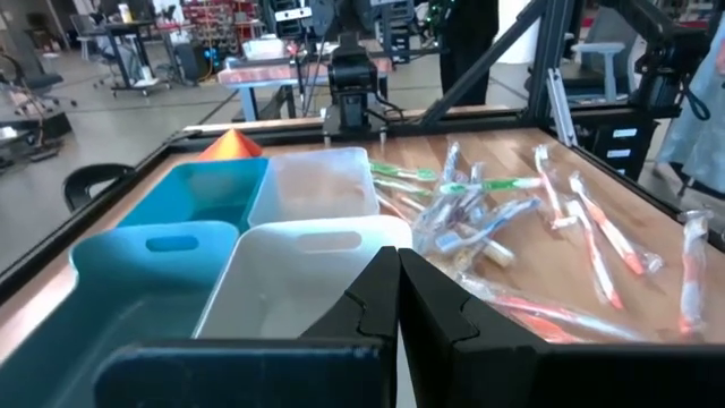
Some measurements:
Query: Looking at the image, does the teal bin at (150, 266) sit to the right of the end effector? (yes/no)
Result: No
Query: Is the gripper going to be short of the teal bin at (150, 266) even after moving 4.7 in in the direction it points? (yes/no)
Result: Yes
Query: What is the depth gap between the gripper fingertips and the white bin at (318, 186), along the approach direction only?
Result: About 16.1 in
Query: Is the white bin at (318, 186) to the gripper's left or to its right?
Result: Left
